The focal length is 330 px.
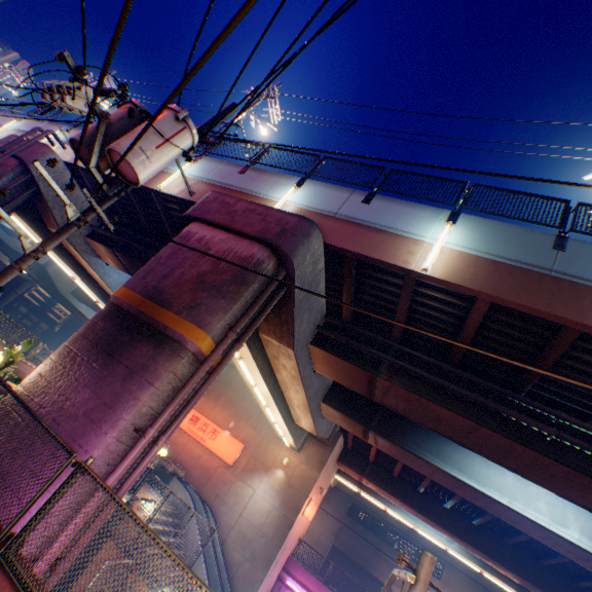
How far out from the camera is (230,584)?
17406 mm

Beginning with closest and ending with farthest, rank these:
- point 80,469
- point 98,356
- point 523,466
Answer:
point 80,469 < point 98,356 < point 523,466

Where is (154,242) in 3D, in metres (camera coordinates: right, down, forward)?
(-6.84, -2.58, 15.70)

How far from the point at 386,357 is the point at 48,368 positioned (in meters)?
9.03

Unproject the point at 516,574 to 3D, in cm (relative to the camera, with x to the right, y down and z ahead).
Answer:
(1285, 1628, 1915)

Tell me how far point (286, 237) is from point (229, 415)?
18745 millimetres

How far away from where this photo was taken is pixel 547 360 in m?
8.09

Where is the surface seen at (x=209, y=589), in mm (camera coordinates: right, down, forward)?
(-861, 2896, 3114)

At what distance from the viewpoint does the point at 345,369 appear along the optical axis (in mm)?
11400

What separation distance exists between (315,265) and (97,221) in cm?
1428

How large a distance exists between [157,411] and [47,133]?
15.9m

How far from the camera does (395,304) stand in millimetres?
10255

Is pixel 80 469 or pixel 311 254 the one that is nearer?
pixel 80 469

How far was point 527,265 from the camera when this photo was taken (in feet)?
26.5

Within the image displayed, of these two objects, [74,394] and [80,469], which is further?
[74,394]

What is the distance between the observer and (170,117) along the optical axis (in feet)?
20.8

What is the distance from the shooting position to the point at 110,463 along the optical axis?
20.3 feet

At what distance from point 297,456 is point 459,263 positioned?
1768 cm

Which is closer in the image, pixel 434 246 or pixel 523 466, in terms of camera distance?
pixel 434 246

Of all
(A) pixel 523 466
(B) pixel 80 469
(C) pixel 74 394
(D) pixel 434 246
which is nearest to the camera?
(B) pixel 80 469

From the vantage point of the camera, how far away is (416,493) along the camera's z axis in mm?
22193

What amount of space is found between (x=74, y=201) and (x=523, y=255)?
1894cm

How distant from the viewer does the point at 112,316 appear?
7.91 meters
